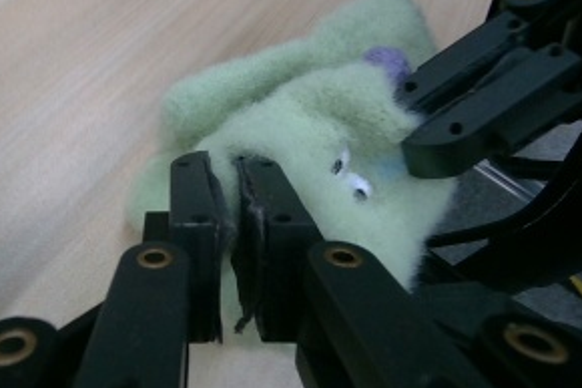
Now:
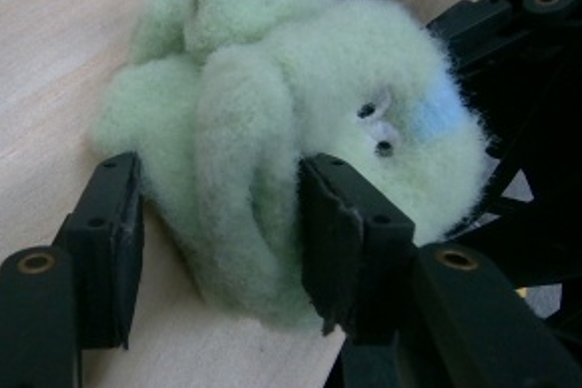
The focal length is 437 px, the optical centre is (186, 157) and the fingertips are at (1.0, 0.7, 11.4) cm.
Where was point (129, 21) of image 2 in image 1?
[149, 116]
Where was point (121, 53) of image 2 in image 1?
[149, 144]
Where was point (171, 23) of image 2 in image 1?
[171, 126]
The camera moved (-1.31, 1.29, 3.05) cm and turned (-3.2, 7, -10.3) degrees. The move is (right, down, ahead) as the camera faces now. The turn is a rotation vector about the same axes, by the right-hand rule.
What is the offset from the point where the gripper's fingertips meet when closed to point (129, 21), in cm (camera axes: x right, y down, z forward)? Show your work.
Same point in image 1: (149, 116)
Lens distortion: small
With the camera's turn undone = (149, 116) rotated by (3.2, -7, 10.3) degrees = (105, 79)
Shift in y = 79 - 21 = 58 px
Pixels from centre = 79 - 157 = -78 px
Depth = (focal length * move down - pixels from centre * move ahead) / shift = (437 * 1.29 - (-78) * 3.05) / 58 = (563.73 - (-237.9)) / 58 = 801.63 / 58 = 13.8 cm
Right of the camera = (x - centre x) * depth / focal length = (129 - 186) * 13.8 / 437 = -1.8 cm
Down from the camera = (y - centre y) * depth / focal length = (21 - 157) * 13.8 / 437 = -4.3 cm
From the fingertips = (right, down, depth) - fingertips = (-1.8, -4.3, 13.8) - (1.0, 0.7, 11.4) = (-2.8, -5.0, 2.4) cm
Between the fingers? no
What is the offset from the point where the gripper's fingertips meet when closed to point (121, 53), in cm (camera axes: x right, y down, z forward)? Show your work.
Same point in image 1: (149, 144)
Lens distortion: small
With the camera's turn undone = (149, 144) rotated by (3.2, -7, 10.3) degrees = (100, 108)
Shift in y = 108 - 53 = 55 px
Pixels from centre = 108 - 157 = -49 px
Depth = (focal length * move down - pixels from centre * move ahead) / shift = (437 * 1.29 - (-49) * 3.05) / 55 = (563.73 - (-149.45)) / 55 = 713.18 / 55 = 13.0 cm
Right of the camera = (x - centre x) * depth / focal length = (121 - 186) * 13.0 / 437 = -1.9 cm
Down from the camera = (y - centre y) * depth / focal length = (53 - 157) * 13.0 / 437 = -3.1 cm
From the fingertips = (right, down, depth) - fingertips = (-1.9, -3.1, 13.0) - (1.0, 0.7, 11.4) = (-2.9, -3.8, 1.6) cm
Between the fingers? no
